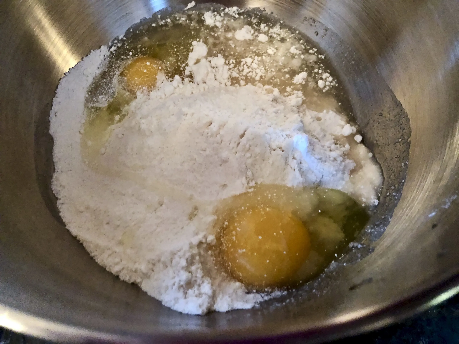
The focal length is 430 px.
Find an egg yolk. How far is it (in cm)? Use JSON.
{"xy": [264, 246], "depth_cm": 18.9}
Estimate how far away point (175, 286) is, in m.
0.180
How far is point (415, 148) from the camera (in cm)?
21.4
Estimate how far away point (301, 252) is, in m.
0.196
